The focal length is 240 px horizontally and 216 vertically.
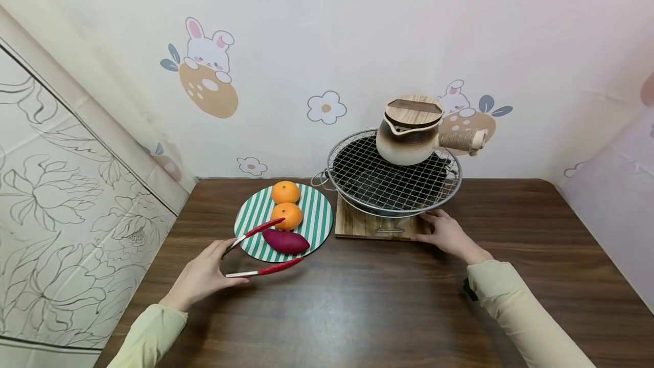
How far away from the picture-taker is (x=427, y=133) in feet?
1.408

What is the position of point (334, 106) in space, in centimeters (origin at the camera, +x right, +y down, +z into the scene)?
(3.5, -19.1, 52.7)

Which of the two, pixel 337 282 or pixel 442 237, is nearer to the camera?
pixel 442 237

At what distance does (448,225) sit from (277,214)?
14.28 inches

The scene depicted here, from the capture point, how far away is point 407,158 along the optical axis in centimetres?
45.4

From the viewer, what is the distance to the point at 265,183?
0.708m

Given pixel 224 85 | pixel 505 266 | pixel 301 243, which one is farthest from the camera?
pixel 301 243

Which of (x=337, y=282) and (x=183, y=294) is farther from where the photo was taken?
(x=337, y=282)

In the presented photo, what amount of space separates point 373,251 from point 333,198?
0.596ft

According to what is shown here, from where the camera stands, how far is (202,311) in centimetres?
47.9

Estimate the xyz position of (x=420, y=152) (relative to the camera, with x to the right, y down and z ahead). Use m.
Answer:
(0.192, -0.067, 0.447)

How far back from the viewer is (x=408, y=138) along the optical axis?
427 millimetres

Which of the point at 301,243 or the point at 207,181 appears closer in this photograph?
the point at 301,243

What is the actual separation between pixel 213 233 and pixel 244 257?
4.80 inches

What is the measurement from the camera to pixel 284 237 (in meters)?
0.531

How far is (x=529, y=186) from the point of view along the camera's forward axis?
616mm

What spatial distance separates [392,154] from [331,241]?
0.264m

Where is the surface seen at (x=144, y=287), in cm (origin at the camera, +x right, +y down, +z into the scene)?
(-39.3, 25.8, 53.9)

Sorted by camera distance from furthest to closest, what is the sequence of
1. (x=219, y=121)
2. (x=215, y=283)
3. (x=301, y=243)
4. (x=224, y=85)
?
(x=219, y=121), (x=301, y=243), (x=224, y=85), (x=215, y=283)

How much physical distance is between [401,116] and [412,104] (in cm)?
3.3

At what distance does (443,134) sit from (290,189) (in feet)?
1.234

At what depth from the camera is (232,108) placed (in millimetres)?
519

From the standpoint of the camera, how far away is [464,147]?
0.407 meters
